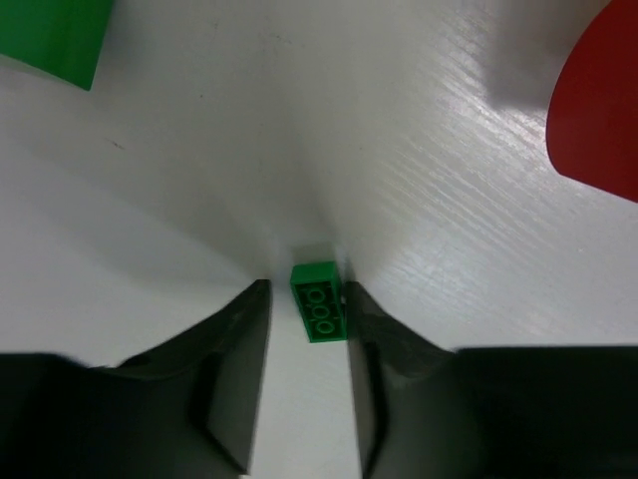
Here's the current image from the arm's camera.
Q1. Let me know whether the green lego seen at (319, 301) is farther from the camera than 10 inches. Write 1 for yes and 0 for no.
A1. 0

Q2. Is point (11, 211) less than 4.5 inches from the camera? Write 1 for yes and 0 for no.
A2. 0

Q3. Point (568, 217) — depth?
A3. 5.0 inches

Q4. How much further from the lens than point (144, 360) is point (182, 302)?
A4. 3.6 inches

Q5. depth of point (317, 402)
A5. 7.6 inches

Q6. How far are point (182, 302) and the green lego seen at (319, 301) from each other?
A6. 2.4 inches

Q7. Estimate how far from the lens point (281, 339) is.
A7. 6.7 inches

